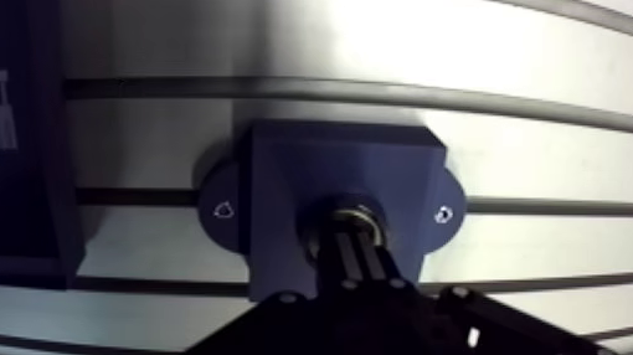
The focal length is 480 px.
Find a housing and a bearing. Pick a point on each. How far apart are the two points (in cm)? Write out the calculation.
Housing: at (289, 166), depth ≈ 17.5 cm
Bearing: at (345, 206), depth ≈ 17.8 cm
Gap in the image plane ≈ 2.6 cm
Depth gap = 17.8 - 17.5 = 0.3 cm
Straight-line distance = √(gap in the image plane² + depth gap²) = √(2.6² + 0.3²) = 2.6 cm
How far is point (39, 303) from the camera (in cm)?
23.7
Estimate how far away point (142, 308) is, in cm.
23.8
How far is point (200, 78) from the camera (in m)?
0.188
